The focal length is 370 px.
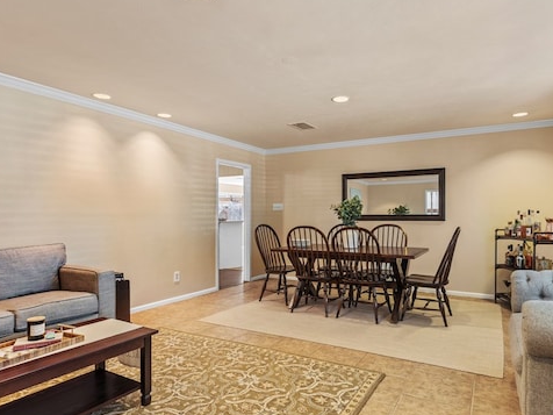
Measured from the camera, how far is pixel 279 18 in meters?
2.21

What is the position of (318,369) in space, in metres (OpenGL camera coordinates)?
(0.31, -1.18, -2.63)

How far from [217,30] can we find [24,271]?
100 inches

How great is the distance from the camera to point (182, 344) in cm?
320

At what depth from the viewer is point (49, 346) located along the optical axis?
1.96 meters

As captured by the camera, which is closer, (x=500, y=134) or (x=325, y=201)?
(x=500, y=134)

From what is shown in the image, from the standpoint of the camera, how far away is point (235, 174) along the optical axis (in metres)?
6.99

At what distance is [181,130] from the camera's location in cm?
503

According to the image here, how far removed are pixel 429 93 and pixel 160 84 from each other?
8.24ft

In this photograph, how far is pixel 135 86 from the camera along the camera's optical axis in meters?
3.48

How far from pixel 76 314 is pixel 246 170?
12.4 ft

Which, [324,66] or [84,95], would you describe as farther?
[84,95]

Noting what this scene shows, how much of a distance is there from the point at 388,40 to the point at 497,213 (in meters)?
3.33

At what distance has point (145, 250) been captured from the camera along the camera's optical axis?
4.55m

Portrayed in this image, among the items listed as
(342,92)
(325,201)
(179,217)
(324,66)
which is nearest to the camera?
(324,66)

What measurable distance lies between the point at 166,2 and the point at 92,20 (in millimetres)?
543

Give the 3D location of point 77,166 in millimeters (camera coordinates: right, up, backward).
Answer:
(-2009, 411, -3889)

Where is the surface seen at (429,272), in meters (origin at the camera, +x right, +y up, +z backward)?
(2.22, -0.94, -5.13)

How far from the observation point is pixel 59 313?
9.56 ft

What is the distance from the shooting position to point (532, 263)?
4053mm

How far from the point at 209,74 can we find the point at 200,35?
0.70 metres

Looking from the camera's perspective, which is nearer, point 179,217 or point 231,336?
point 231,336

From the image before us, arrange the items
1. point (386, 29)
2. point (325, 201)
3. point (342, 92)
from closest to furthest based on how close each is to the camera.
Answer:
point (386, 29) < point (342, 92) < point (325, 201)
